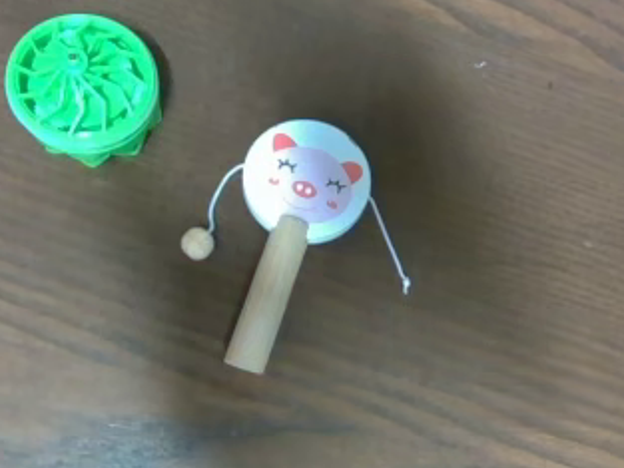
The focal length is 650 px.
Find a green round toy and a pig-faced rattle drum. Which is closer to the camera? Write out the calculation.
Green round toy: at (82, 76), depth ≈ 22.5 cm
Pig-faced rattle drum: at (308, 178), depth ≈ 25.1 cm
Comparison: 22.5 < 25.1
Closer: green round toy
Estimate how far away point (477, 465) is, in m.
0.253
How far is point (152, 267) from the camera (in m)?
0.244
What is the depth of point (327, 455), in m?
0.244
